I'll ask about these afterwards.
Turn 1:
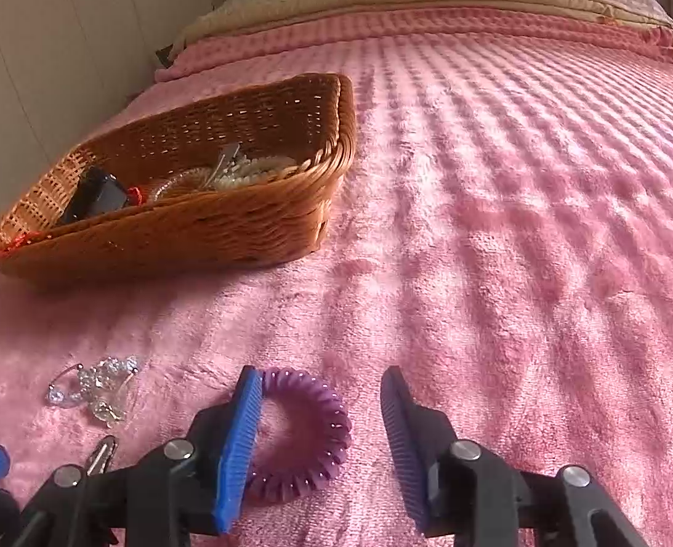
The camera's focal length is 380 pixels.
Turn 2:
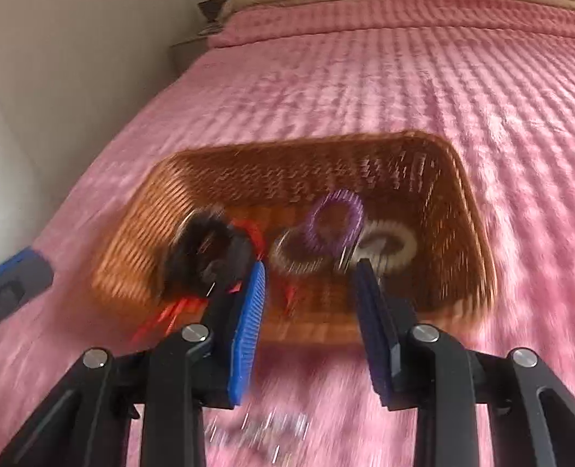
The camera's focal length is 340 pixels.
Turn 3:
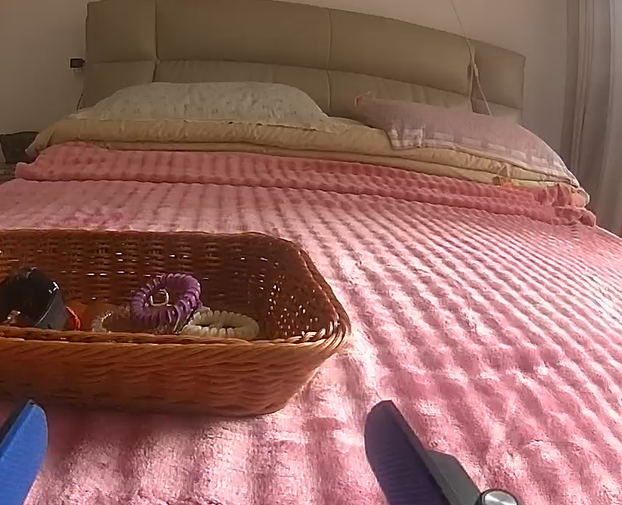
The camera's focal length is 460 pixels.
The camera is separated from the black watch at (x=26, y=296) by 25 cm.
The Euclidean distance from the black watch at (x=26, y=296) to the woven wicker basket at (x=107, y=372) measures 10 cm.
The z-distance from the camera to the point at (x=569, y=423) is 28 cm.
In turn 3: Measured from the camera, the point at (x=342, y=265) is 53 cm away.
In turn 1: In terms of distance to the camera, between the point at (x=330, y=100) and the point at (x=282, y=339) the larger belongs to the point at (x=330, y=100).
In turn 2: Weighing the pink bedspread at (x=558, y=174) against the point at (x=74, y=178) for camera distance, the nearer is the pink bedspread at (x=558, y=174).
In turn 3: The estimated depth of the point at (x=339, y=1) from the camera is 178 cm.
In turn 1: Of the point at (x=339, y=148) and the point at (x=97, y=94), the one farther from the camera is the point at (x=97, y=94).
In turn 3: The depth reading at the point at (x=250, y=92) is 128 cm.
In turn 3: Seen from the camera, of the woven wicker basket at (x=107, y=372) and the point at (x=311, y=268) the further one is the point at (x=311, y=268).
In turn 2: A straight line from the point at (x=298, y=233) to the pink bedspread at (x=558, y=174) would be 29 cm long.
